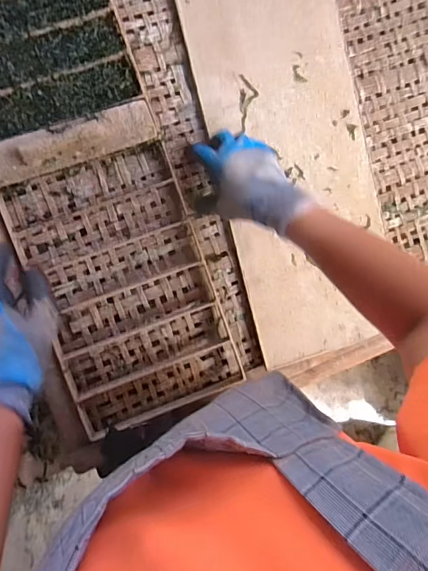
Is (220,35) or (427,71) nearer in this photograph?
(220,35)

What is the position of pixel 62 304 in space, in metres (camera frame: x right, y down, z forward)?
(-0.213, 0.023, 0.533)

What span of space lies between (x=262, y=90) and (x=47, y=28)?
11.90 inches

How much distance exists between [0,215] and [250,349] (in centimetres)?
39.9

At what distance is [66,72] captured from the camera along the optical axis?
0.468 metres

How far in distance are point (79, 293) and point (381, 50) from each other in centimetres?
58.9

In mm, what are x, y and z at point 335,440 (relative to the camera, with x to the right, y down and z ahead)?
(70, 88, 245)

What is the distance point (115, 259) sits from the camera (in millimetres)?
540

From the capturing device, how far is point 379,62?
0.579 meters

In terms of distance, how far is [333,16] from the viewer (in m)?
0.529

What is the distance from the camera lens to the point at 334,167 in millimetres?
571

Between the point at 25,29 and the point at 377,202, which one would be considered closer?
the point at 25,29

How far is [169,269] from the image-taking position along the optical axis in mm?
552

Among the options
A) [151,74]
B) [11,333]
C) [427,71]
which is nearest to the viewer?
[11,333]

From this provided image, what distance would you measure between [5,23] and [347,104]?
483 millimetres

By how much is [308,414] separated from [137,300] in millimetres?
338

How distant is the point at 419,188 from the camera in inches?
24.44

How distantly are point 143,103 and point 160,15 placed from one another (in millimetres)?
137

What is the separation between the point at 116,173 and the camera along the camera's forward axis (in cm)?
51.6

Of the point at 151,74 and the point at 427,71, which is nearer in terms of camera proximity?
the point at 151,74

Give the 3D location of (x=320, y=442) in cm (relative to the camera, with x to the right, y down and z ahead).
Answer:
(6.1, 8.9, 24.5)

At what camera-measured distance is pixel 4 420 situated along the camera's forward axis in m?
0.409

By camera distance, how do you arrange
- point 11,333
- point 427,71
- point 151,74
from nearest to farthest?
1. point 11,333
2. point 151,74
3. point 427,71
